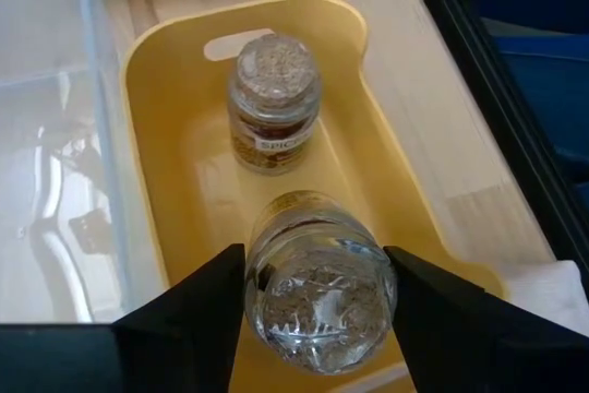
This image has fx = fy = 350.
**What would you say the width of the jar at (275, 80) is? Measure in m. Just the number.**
0.037

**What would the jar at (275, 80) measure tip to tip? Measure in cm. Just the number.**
6.5

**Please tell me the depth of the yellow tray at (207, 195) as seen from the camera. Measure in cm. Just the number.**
17.7

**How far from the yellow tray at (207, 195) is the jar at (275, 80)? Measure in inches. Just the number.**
2.8

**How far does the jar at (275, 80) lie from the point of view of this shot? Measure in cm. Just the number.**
13.2

